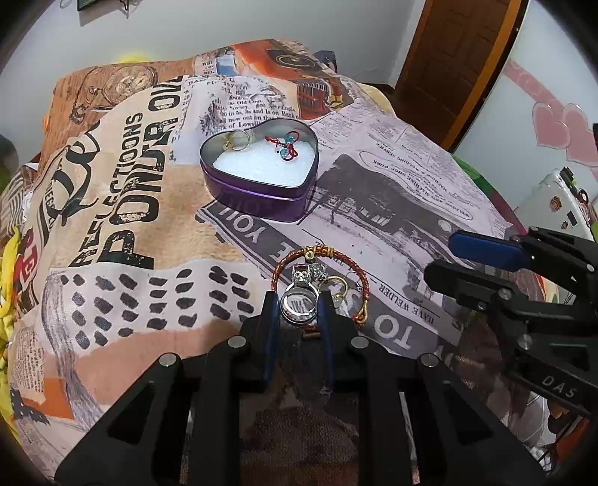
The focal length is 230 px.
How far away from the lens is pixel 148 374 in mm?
55

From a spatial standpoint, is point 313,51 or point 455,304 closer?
point 455,304

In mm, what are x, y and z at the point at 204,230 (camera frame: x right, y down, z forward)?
(-69, -8, 157)

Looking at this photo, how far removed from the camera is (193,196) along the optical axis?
17.5cm

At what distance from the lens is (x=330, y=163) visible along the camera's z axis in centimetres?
21.3

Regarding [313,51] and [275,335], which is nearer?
[275,335]

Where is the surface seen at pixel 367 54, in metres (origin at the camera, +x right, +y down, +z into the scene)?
(0.550, -1.507, 1.346)

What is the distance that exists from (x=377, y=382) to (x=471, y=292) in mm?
67

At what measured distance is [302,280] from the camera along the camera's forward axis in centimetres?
13.9

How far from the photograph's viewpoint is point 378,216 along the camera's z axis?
0.572 feet

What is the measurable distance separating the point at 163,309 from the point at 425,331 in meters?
0.156

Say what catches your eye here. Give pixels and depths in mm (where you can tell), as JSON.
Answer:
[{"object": "silver ring", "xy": [299, 305]}, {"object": "heart tin", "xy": [262, 194], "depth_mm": 155}, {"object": "red-gold bracelet", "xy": [321, 288]}, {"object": "bed blanket", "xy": [112, 299], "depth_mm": 96}]

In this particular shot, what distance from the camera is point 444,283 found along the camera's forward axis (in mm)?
103

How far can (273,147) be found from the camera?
19.3 centimetres

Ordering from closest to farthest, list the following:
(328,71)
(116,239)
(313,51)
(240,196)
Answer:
(116,239) < (240,196) < (328,71) < (313,51)

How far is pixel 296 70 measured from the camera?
458 mm

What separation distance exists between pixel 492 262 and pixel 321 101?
0.302m

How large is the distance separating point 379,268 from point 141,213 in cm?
16.9
